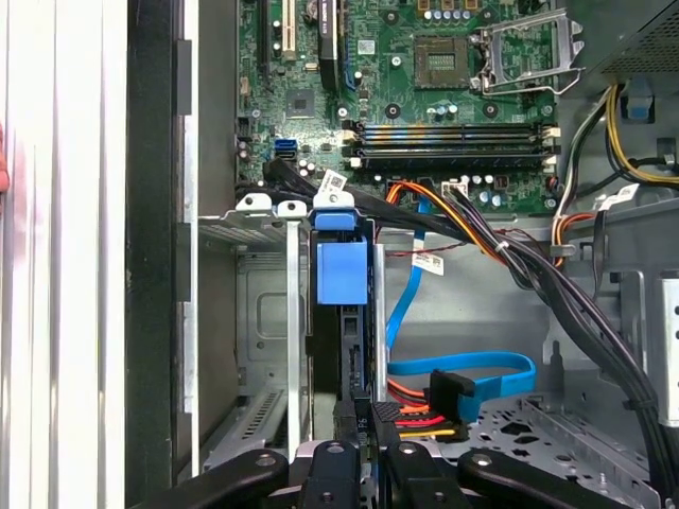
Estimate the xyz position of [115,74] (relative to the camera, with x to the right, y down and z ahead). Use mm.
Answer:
(-187, -156, 350)

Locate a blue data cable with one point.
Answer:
[497,388]

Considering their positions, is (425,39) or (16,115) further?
(16,115)

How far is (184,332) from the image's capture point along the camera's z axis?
0.554 ft

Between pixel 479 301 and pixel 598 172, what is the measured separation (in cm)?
13.9

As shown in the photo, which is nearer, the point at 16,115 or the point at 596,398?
the point at 596,398

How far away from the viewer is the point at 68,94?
13.81 inches

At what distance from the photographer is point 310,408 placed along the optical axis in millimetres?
183

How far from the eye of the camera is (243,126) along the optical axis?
1.052 ft

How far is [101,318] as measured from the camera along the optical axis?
342 millimetres

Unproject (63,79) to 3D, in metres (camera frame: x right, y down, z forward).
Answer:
(-0.232, -0.154, 0.352)

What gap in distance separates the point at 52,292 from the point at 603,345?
0.393m

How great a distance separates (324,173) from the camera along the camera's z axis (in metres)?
0.320

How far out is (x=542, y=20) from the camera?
1.052 ft

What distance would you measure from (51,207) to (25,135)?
0.217 feet

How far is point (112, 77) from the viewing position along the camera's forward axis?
350 millimetres

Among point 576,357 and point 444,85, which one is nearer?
point 576,357

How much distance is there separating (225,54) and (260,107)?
0.044 m
